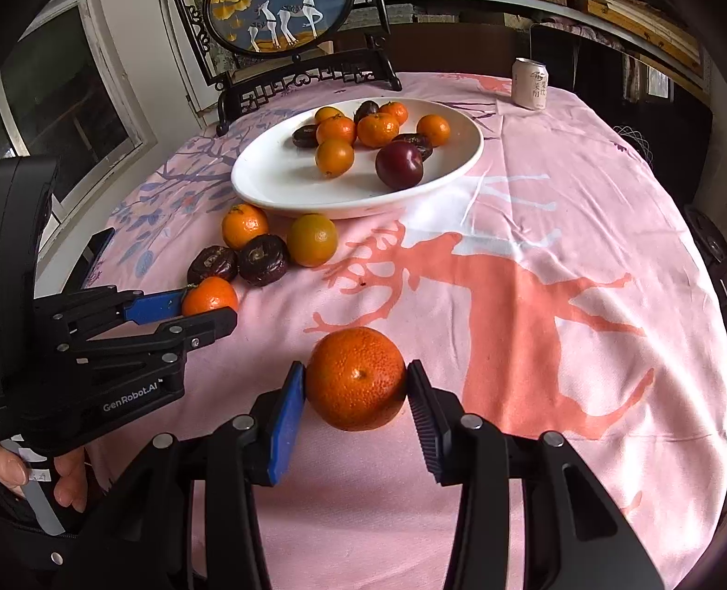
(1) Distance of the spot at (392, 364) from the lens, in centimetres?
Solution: 11.2 centimetres.
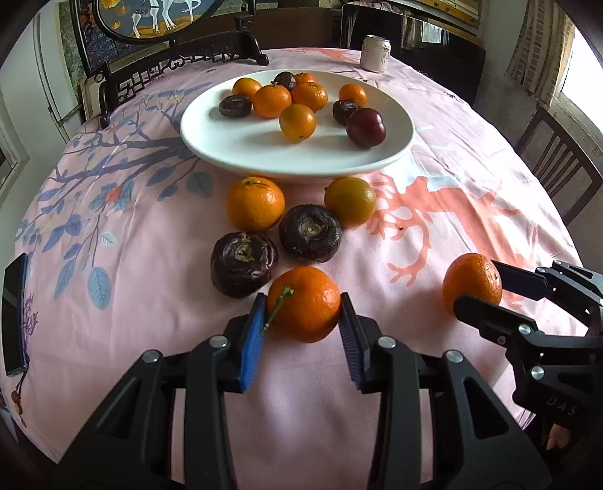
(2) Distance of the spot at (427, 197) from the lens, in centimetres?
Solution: 19.4 centimetres.
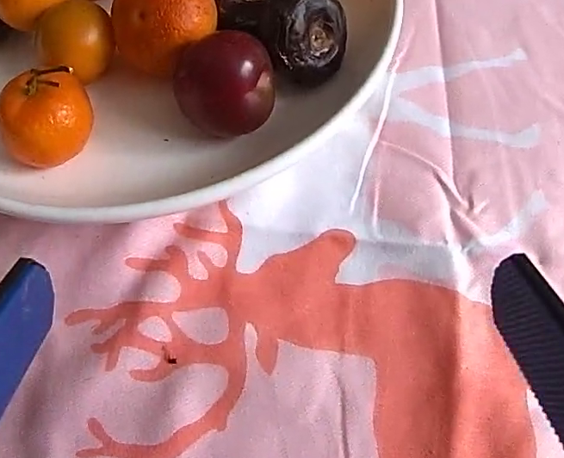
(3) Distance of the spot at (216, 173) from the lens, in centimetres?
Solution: 19.7 centimetres.
